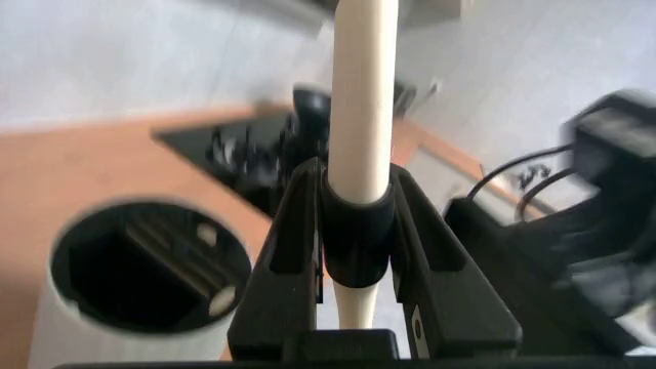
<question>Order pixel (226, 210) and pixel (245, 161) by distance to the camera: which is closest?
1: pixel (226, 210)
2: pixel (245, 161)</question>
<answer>1: pixel (226, 210)</answer>
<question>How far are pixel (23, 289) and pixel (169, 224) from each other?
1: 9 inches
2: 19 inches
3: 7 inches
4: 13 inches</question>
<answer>1: 9 inches</answer>
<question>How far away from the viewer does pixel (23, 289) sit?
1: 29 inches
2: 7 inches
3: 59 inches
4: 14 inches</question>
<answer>4: 14 inches</answer>
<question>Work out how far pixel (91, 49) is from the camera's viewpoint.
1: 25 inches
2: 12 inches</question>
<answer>1: 25 inches</answer>
